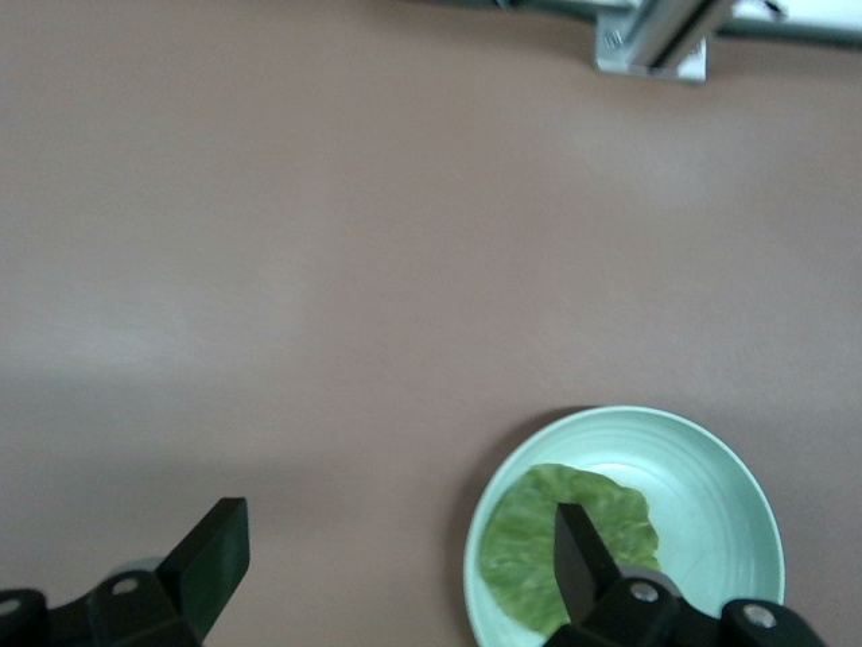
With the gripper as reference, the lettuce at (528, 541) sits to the right.
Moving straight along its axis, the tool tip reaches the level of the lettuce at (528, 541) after 147 mm.
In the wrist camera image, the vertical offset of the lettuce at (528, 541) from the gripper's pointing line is 80 mm down.
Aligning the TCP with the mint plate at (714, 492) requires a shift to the right.
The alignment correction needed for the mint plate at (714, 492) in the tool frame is 186 mm right and 55 mm down.
